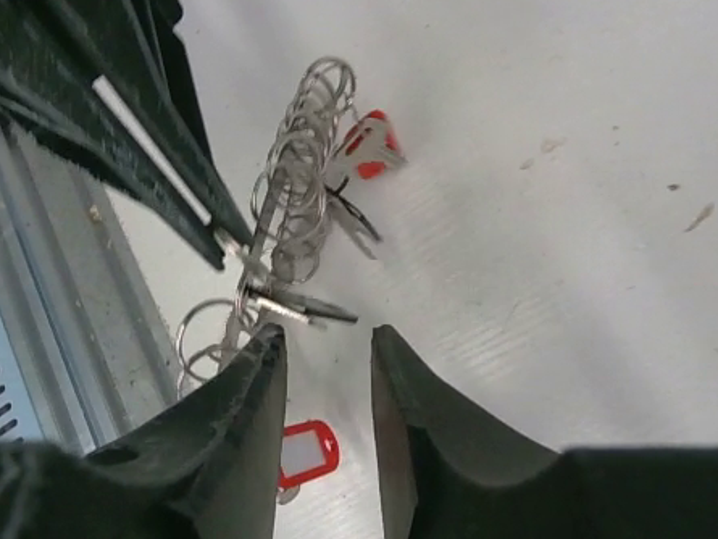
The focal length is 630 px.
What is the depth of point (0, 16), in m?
0.128
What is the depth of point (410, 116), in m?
0.302
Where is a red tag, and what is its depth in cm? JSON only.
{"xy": [308, 444], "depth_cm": 27.6}
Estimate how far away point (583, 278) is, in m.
0.265
